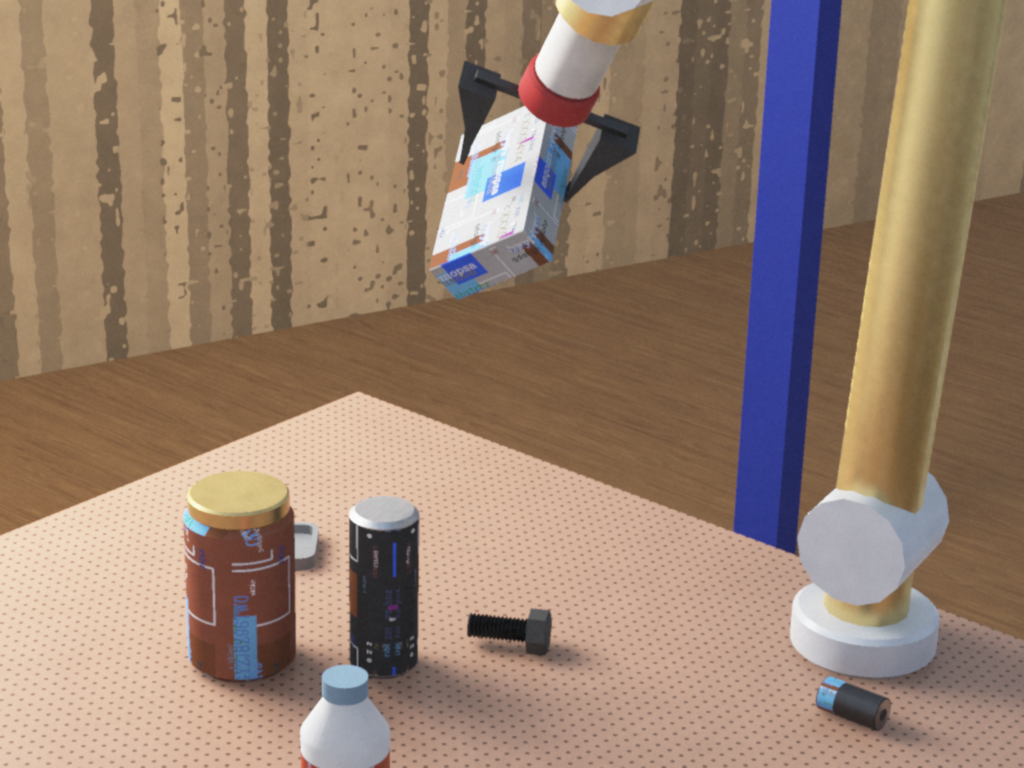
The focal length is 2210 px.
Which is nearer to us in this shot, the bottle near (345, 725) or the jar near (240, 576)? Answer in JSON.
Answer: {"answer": "bottle"}
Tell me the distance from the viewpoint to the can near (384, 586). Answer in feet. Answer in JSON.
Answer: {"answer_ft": 5.4}
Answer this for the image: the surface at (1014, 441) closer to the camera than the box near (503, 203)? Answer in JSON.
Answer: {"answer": false}
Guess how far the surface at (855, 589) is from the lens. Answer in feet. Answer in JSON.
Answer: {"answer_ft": 5.6}
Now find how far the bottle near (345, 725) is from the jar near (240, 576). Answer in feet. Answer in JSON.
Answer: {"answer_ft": 0.8}
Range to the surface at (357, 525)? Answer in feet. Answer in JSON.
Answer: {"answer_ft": 5.4}
